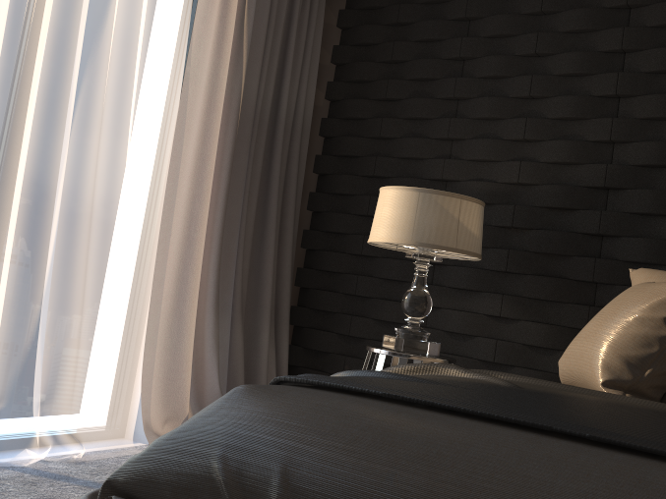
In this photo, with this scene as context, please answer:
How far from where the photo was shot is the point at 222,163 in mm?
3965

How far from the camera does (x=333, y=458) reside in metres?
1.57

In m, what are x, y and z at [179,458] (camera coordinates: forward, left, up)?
(1.75, 0.30, -0.41)

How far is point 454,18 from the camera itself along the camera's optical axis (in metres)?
4.12

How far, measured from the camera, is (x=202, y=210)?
3.89 meters

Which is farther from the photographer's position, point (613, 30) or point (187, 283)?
point (187, 283)

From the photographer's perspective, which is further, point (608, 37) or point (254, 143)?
point (254, 143)

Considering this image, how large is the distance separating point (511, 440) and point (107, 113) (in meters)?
2.46

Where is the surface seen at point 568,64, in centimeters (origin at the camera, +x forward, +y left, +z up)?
(371, -103, 81)

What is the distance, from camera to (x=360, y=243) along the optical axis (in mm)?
4279

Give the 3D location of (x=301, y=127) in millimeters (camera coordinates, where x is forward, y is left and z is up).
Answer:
(4522, 163, 642)

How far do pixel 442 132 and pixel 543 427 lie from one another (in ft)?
8.76

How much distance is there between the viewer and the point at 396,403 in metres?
1.78

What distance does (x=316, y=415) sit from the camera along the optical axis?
5.61 feet

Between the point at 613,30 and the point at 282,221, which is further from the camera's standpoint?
the point at 282,221

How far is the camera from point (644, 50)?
3523 millimetres

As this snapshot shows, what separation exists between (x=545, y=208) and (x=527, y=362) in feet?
2.20

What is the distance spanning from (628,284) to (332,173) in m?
1.67

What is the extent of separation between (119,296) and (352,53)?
1.78 metres

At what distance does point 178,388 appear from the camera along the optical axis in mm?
3873

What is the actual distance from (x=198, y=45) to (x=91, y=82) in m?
0.62

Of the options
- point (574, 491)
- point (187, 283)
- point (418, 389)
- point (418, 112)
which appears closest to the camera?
point (574, 491)

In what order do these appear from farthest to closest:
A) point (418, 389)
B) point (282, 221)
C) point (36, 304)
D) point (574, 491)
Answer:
point (282, 221) > point (36, 304) > point (418, 389) > point (574, 491)
